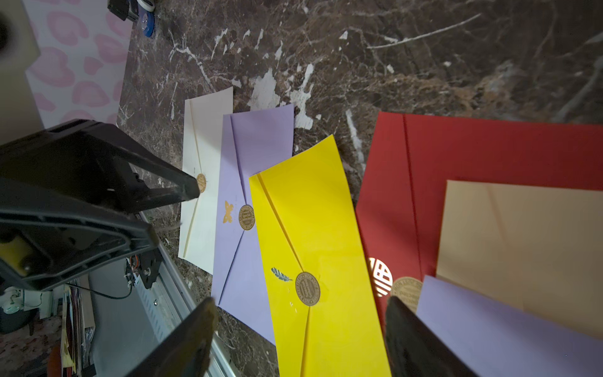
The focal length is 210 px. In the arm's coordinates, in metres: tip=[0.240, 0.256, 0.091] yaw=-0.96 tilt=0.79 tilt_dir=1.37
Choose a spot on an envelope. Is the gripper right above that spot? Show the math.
Envelope: pixel (325, 319)
Going straight down, the gripper lands at: (360, 268)
Offset right in the picture: about -0.031 m
Offset up in the picture: about -0.044 m
Picture right, in the arm's axes = (cos(yaw), sin(yaw)) = (cos(-0.96), sin(-0.96)) = (0.574, -0.819)
Picture up, in the arm's axes = (-sin(yaw), cos(yaw)) = (0.819, 0.574)
Move = offset right * picture right + offset up * picture up = -0.031 * (0.574, -0.819) + (-0.044) * (0.819, 0.574) = (-0.054, 0.000) m
Goal = tip + move = (0.240, 0.256) + (-0.054, 0.000) = (0.186, 0.256) m
Distance to move = sqrt((-0.054)^2 + 0.000^2) = 0.054 m
Lined up (within 0.02 m)? 0.054 >= 0.02, so no
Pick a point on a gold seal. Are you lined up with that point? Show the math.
Gold seal: pixel (407, 287)
Going straight down, the gripper lands at: (360, 268)
Offset right in the picture: about 0.031 m
Offset up in the picture: about -0.006 m
Picture right, in the arm's axes = (cos(yaw), sin(yaw)) = (cos(-0.96), sin(-0.96)) = (0.574, -0.819)
Picture up, in the arm's axes = (-sin(yaw), cos(yaw)) = (0.819, 0.574)
Move = offset right * picture right + offset up * picture up = 0.031 * (0.574, -0.819) + (-0.006) * (0.819, 0.574) = (0.013, -0.029) m
Goal = tip + move = (0.240, 0.256) + (0.013, -0.029) = (0.253, 0.227) m
Distance to move = sqrt(0.013^2 + (-0.029)^2) = 0.032 m
Lined up (within 0.02 m)? 0.032 >= 0.02, so no
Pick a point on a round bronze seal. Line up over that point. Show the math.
Round bronze seal: pixel (306, 283)
Going straight down, the gripper lands at: (360, 268)
Offset right in the picture: about -0.050 m
Offset up in the picture: about -0.020 m
Picture right, in the arm's axes = (cos(yaw), sin(yaw)) = (cos(-0.96), sin(-0.96)) = (0.574, -0.819)
Picture up, in the arm's axes = (-sin(yaw), cos(yaw)) = (0.819, 0.574)
Move = offset right * picture right + offset up * picture up = -0.050 * (0.574, -0.819) + (-0.020) * (0.819, 0.574) = (-0.045, 0.029) m
Goal = tip + move = (0.240, 0.256) + (-0.045, 0.029) = (0.195, 0.285) m
Distance to move = sqrt((-0.045)^2 + 0.029^2) = 0.054 m
Already lined up (within 0.02 m)? 0.054 >= 0.02, so no
